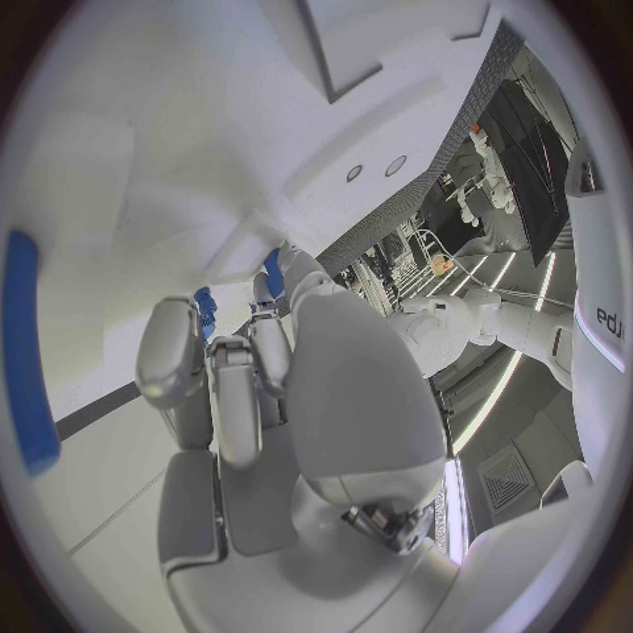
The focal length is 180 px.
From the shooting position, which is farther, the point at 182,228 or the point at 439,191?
the point at 439,191

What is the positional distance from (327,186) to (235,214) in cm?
6.1

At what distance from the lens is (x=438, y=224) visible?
2507 millimetres

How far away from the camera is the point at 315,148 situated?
0.070 metres

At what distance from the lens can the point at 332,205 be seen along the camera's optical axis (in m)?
0.130

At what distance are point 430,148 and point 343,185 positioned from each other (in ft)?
0.366

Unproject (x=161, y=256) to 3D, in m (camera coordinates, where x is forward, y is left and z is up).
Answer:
(0.063, 0.068, 0.022)

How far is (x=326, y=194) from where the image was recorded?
0.365 ft

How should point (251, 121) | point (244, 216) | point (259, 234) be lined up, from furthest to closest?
point (259, 234)
point (244, 216)
point (251, 121)

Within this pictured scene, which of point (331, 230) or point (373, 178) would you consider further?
point (331, 230)

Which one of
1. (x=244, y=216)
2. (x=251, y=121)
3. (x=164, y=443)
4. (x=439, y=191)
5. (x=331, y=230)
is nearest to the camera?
(x=251, y=121)

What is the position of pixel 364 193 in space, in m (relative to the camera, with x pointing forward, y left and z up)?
(0.140, -0.049, 0.088)

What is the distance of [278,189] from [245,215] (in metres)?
0.020

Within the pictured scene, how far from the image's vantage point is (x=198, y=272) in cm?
9.5

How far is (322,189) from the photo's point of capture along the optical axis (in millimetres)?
103

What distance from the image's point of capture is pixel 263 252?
0.423 ft

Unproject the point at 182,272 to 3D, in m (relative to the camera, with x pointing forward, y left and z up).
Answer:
(0.083, 0.071, 0.020)

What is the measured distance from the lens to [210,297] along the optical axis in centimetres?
12.4

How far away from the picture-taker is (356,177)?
0.111 meters

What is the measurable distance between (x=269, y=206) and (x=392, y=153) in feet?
0.317

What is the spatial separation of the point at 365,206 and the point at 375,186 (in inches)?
1.22

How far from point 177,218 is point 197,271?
0.133 ft

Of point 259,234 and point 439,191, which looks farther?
point 439,191
